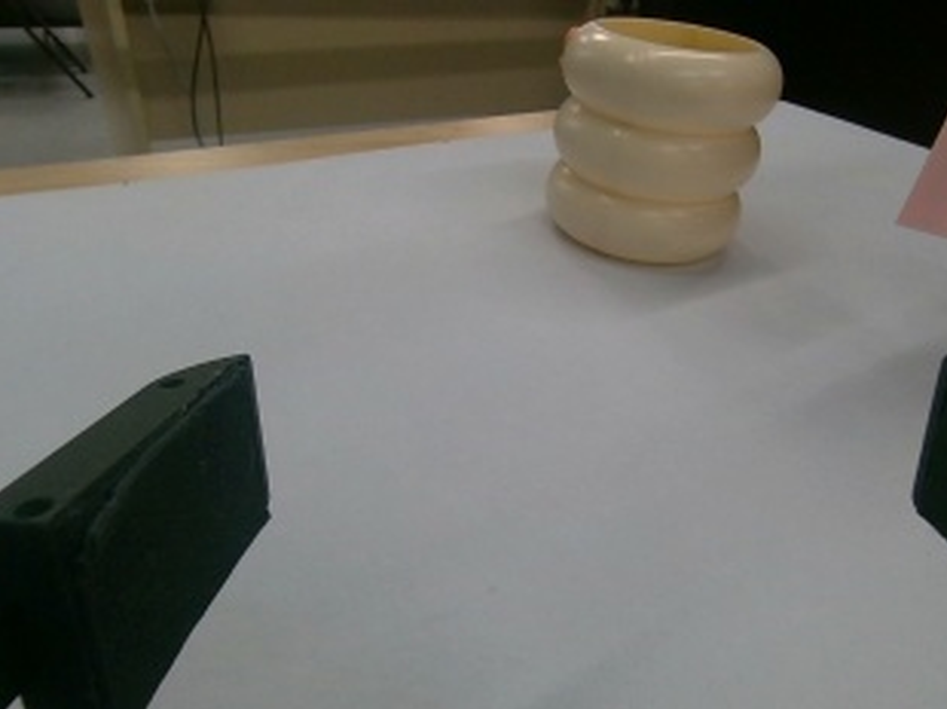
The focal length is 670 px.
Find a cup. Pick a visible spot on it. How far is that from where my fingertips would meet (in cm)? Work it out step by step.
Where the fingertips would meet: at (578, 378), depth: about 11.2 cm
Cup: at (664, 139), depth: about 29.6 cm
Forward = object depth - fingertip depth = 29.6 - 11.2 = 18.4 cm
Right of the fingertips: about 5.5 cm
Down from the fingertips: about -10.4 cm
Distance = sqrt(forward^2 + right^2 + down^2) = sqrt(18.4^2 + 5.5^2 + (-10.4)^2) = 21.8 cm
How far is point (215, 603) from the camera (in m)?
0.16
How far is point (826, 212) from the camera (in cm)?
42.1
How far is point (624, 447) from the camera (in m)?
0.22
